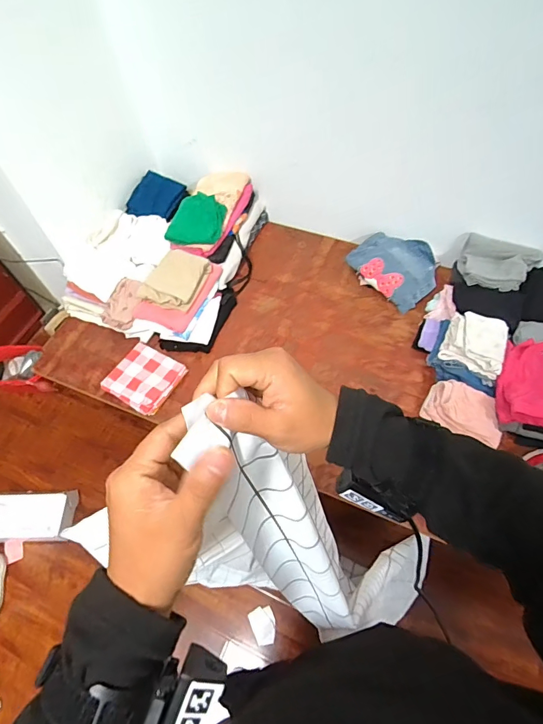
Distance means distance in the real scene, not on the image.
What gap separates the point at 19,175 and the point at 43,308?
1.960 ft

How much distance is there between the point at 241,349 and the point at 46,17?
3.499 feet

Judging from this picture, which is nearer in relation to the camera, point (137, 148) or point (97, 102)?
point (97, 102)

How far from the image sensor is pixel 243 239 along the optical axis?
57.27 inches

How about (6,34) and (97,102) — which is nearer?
(6,34)

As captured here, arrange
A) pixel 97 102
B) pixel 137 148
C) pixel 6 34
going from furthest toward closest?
1. pixel 137 148
2. pixel 97 102
3. pixel 6 34

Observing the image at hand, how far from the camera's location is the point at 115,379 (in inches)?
48.87

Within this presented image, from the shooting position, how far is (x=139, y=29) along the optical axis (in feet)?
4.342

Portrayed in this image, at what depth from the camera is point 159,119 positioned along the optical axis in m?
1.498

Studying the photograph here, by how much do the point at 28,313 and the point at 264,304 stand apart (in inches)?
38.52

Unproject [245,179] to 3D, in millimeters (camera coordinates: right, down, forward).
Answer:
(-94, -652, 1467)

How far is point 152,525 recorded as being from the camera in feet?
0.792

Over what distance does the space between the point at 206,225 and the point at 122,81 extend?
1.893ft

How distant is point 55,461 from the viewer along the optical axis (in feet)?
4.854

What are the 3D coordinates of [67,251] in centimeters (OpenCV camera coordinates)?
(-66.4, -35.9, 133.1)

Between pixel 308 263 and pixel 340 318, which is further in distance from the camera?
pixel 308 263

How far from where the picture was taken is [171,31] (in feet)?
4.493

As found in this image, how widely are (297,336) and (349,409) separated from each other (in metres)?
0.977

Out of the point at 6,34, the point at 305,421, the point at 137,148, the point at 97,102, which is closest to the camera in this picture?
the point at 305,421

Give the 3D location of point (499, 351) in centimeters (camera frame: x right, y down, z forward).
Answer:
(61.4, -2.7, 110.5)

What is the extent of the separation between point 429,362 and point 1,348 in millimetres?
1512

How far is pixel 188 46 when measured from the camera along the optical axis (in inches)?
55.46

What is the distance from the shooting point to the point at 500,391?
3.556 ft
